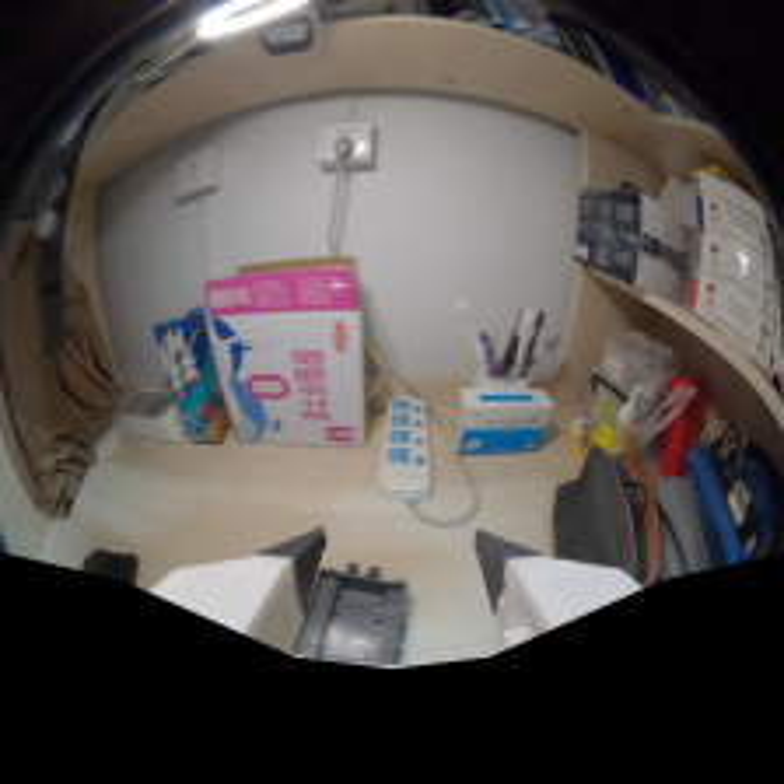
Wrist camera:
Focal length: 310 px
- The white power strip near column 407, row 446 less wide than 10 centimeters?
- Yes
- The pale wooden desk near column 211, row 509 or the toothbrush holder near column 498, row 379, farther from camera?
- The toothbrush holder
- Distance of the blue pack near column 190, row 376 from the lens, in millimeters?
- Roughly 399 millimeters
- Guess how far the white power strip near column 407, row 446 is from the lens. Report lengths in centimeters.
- Roughly 44.6 centimeters
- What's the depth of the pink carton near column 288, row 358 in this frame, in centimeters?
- Roughly 39.7 centimeters
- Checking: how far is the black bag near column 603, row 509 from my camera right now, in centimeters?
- Roughly 25.1 centimeters
